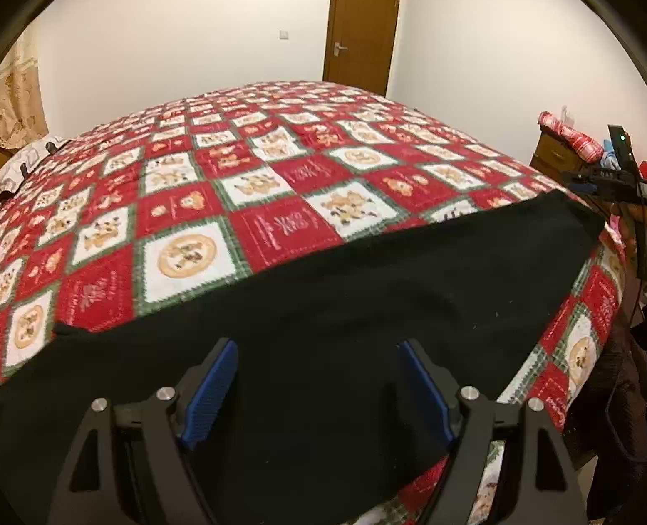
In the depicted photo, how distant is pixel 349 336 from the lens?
5.37 inches

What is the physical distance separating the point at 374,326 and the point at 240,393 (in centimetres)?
8.2

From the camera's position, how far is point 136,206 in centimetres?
22.3

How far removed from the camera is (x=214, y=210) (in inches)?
9.03

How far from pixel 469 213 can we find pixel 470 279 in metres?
0.089

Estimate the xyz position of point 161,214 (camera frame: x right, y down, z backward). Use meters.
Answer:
(-0.161, -0.050, -0.215)

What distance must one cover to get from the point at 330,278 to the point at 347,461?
107mm

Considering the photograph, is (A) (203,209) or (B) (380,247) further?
(A) (203,209)

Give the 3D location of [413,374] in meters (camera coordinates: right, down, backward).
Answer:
(0.036, 0.044, -0.089)

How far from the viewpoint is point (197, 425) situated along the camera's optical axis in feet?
0.194

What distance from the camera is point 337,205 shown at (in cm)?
25.2

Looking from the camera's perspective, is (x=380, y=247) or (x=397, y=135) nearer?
(x=380, y=247)

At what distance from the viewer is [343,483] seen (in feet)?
0.283

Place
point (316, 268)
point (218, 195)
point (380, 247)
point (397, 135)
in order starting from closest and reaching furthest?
1. point (316, 268)
2. point (380, 247)
3. point (218, 195)
4. point (397, 135)

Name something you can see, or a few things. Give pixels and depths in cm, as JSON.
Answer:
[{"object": "bed cover", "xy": [249, 207], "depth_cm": 23.7}, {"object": "pants", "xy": [365, 290], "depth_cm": 15.7}]

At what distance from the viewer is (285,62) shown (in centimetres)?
170.6

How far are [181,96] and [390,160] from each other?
78.45 inches

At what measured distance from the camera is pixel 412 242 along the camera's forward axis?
7.54 inches
